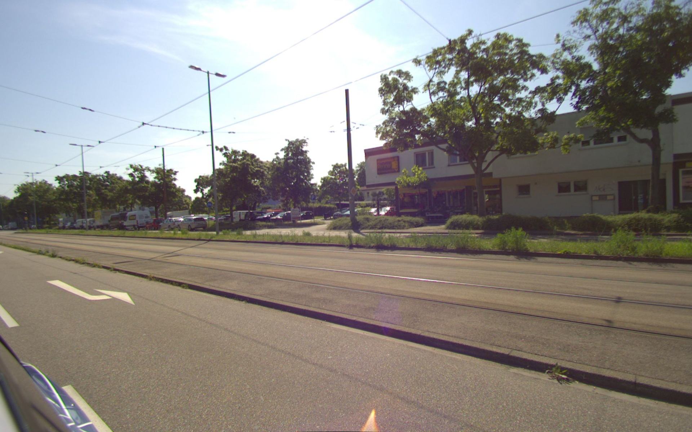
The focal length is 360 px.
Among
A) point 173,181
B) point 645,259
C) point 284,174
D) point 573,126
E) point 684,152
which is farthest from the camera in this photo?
point 173,181

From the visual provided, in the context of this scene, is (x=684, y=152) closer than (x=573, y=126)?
Yes

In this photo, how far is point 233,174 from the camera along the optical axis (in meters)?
36.2

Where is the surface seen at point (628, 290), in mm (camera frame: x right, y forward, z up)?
(4559, 5700, -1170)

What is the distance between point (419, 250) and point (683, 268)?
6.27 meters

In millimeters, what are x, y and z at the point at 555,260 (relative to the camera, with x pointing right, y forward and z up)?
(5256, 8812, -1085)

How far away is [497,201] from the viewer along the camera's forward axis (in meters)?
29.5

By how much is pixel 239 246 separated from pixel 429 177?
729 inches

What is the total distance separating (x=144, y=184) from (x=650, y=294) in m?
58.6

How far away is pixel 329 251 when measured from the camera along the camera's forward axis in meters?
13.5

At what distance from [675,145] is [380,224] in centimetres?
1747

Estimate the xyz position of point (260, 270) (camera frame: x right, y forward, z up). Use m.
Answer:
(-2.18, 9.82, -1.47)

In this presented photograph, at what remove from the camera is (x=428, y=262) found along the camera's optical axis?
9.64 m

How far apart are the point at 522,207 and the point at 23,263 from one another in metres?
29.9

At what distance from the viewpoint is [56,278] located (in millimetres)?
10149

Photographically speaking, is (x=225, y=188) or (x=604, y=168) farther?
(x=225, y=188)

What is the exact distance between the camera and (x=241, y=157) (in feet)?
130

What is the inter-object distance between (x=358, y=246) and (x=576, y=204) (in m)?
19.8

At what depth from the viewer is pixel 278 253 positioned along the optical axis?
13774 mm

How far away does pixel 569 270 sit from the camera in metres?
7.63

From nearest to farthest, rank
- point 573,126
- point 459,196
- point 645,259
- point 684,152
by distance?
point 645,259
point 684,152
point 573,126
point 459,196

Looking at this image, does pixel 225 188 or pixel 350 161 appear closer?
pixel 350 161

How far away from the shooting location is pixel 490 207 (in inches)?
1123
